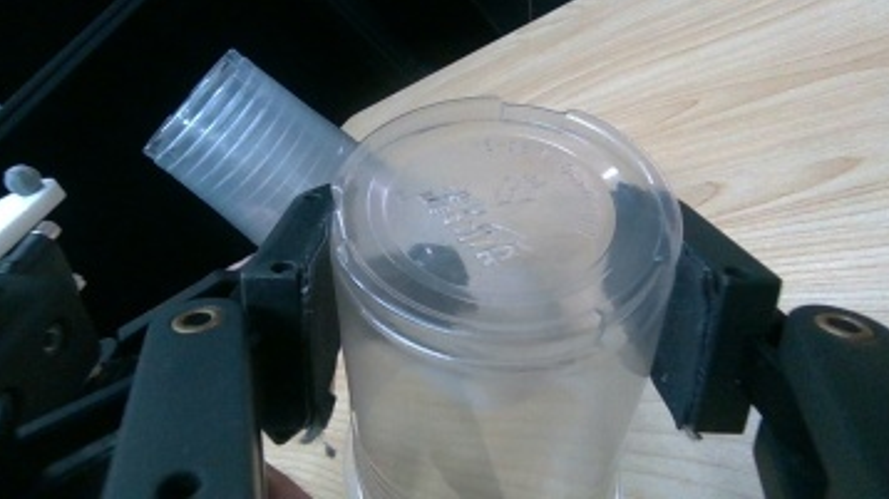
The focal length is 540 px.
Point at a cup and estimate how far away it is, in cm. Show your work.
Pixel: (244, 145)
Opposite edges: (206, 201), (292, 94)
Apparent size = √((292 - 206)² + (201 - 94)²) = 137 px
Real size ≈ 5.0 cm
Distance = focal length × real size / apparent size = 540 × 5.0 / 137 = 19.7 cm
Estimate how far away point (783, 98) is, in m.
0.25
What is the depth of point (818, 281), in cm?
18.6
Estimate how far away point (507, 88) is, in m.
0.46
